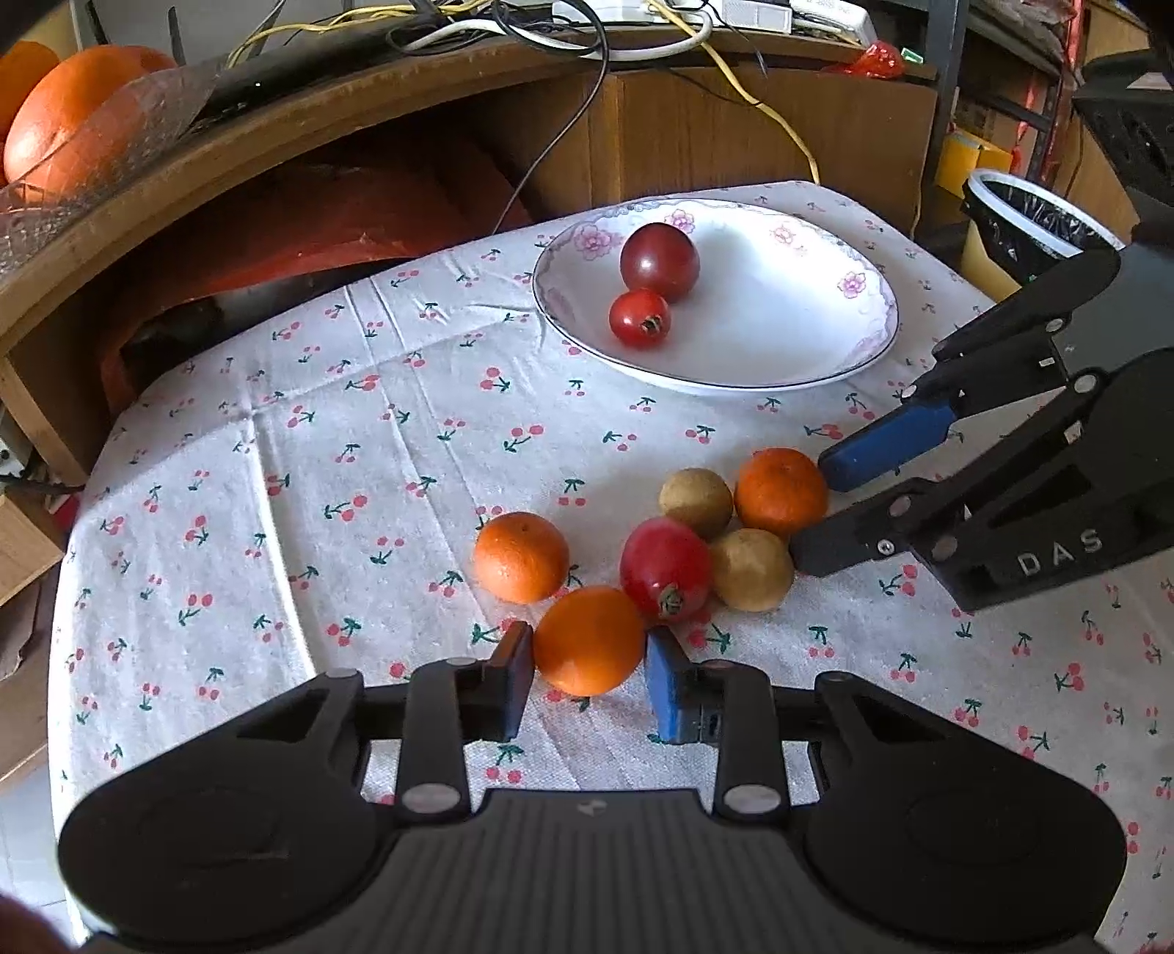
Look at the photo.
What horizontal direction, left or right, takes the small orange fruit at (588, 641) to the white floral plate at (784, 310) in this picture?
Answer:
Right.
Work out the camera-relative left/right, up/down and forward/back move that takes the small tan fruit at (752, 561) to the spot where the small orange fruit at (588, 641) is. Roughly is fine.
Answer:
Left by 5 cm, down by 2 cm, back by 3 cm.
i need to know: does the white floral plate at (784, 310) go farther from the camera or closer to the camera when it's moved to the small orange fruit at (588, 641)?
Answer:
Closer.
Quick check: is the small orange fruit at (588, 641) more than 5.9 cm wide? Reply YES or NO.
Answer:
NO.
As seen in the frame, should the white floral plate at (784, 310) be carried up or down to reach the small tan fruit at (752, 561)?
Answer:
Down.
